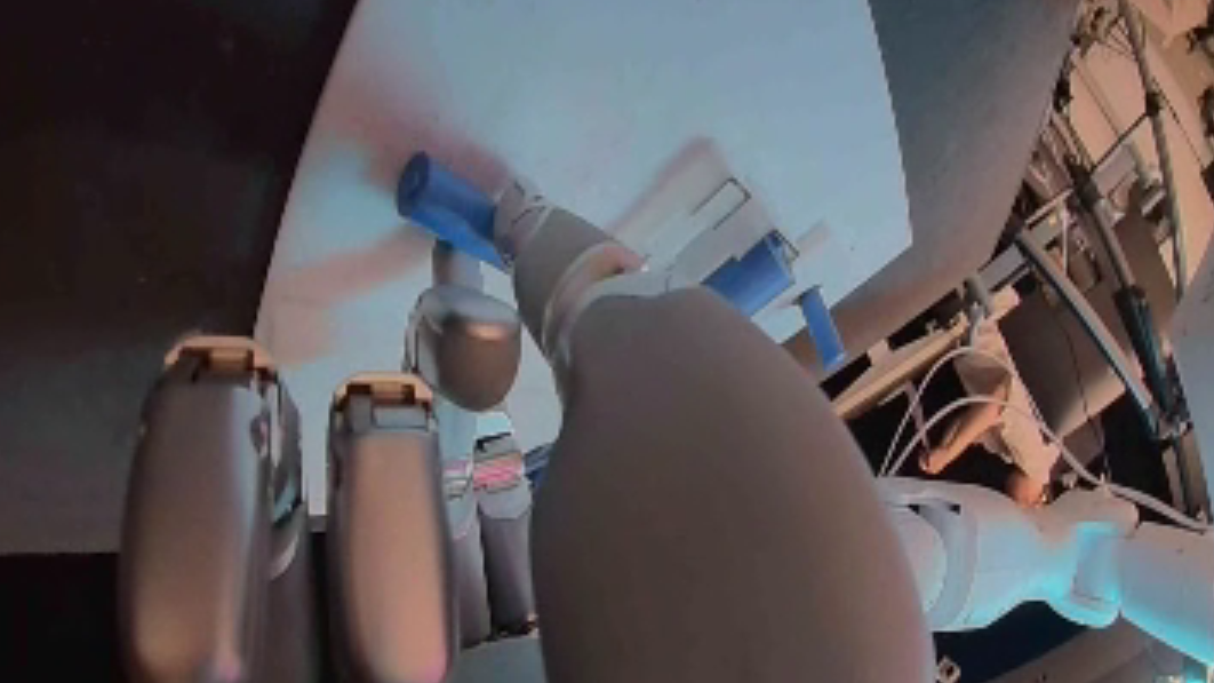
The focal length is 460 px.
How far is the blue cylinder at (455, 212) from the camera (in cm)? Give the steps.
Actual size ≈ 2.8 cm
Edge pixels: (402, 178), (492, 235)
Size in pixels = √((492 - 402)² + (235 - 178)²) = 107 px
Distance from the camera = focal length × actual size / size in pixels = 460 × 2.8 / 107 = 12.0 cm
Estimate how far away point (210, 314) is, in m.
0.120
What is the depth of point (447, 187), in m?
0.108
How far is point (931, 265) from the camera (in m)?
0.395
